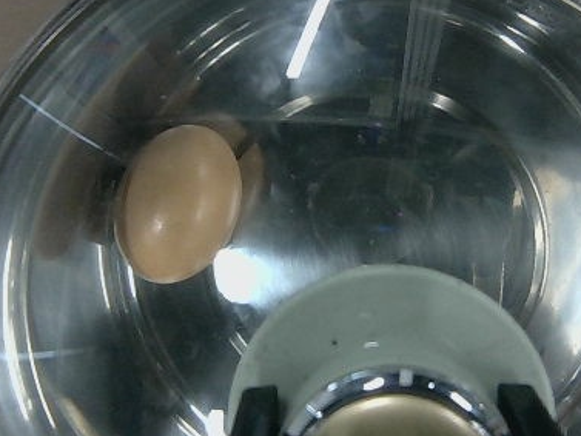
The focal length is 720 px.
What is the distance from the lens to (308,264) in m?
0.290

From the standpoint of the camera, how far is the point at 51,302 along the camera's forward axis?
0.733ft

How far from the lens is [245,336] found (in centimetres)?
29.4

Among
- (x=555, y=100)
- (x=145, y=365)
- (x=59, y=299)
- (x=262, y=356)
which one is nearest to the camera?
(x=262, y=356)

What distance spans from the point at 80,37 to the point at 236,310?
139 mm

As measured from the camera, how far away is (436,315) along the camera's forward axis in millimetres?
158

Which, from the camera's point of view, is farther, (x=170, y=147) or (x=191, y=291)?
(x=191, y=291)

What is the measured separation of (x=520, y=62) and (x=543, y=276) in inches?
3.39

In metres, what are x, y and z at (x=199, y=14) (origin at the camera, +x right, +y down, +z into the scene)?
(-0.026, -0.059, 0.205)

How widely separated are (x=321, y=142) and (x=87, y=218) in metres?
0.093

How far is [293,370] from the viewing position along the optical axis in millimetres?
156

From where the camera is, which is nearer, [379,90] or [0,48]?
[379,90]

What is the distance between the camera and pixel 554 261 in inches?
10.80

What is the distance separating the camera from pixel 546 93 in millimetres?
248

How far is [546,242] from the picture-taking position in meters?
0.274

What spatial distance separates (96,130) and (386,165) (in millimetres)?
115

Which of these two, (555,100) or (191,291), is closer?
(555,100)

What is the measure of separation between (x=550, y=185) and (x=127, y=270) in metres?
0.160

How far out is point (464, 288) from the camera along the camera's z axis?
16.1 centimetres

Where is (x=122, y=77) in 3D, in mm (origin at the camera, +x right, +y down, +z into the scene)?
(-48, -40, 206)

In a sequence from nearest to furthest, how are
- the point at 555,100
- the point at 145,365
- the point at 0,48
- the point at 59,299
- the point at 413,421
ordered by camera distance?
the point at 413,421 → the point at 59,299 → the point at 555,100 → the point at 145,365 → the point at 0,48

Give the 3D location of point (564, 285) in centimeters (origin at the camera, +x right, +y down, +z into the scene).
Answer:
(10.6, 2.6, 27.4)

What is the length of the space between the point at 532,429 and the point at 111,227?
162 millimetres
